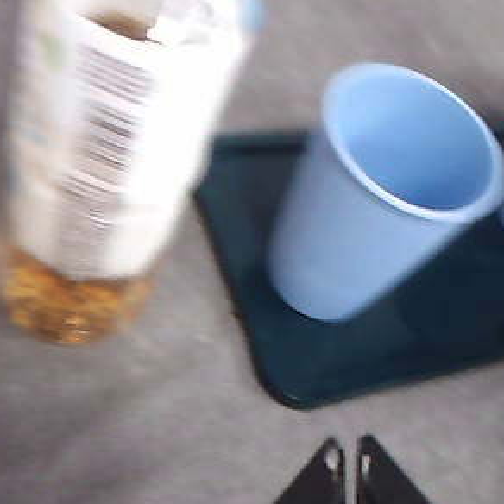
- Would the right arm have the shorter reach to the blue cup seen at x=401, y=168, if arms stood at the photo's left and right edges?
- yes
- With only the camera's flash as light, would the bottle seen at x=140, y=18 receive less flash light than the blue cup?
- no
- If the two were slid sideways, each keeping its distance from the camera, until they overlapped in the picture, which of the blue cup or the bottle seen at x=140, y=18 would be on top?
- the bottle
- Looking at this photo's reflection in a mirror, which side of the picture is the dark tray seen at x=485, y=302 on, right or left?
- left
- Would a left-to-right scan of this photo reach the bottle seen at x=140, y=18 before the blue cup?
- yes
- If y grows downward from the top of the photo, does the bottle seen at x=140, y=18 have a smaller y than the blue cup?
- yes
